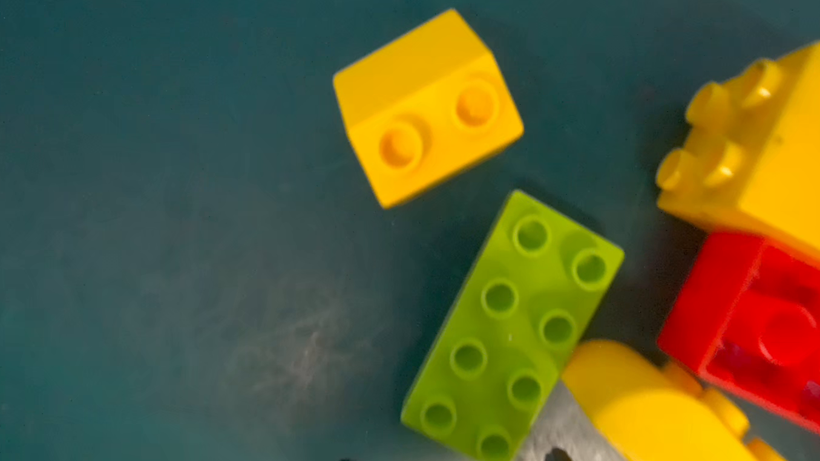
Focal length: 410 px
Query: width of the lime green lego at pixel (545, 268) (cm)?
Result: 3.1cm
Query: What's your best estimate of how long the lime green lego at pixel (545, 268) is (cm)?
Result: 6.2cm
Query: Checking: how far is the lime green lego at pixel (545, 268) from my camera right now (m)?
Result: 0.101m
